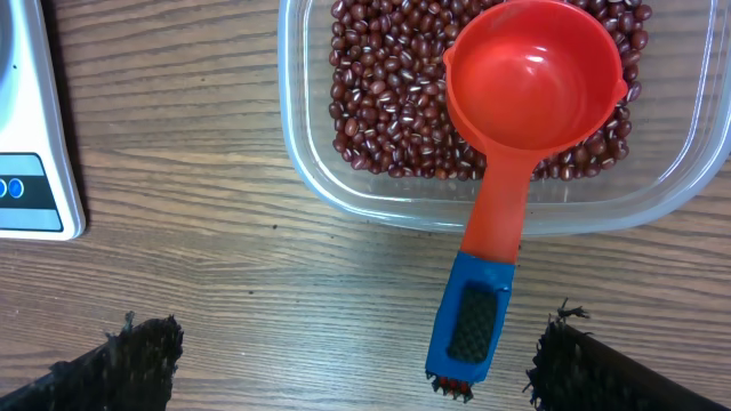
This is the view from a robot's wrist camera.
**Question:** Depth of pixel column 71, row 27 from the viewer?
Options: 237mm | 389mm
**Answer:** 237mm

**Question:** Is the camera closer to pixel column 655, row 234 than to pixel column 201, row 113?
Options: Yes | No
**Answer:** Yes

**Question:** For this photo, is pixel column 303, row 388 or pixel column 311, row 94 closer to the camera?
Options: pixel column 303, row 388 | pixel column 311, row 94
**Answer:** pixel column 311, row 94

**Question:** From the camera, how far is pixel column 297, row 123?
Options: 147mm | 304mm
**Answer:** 147mm

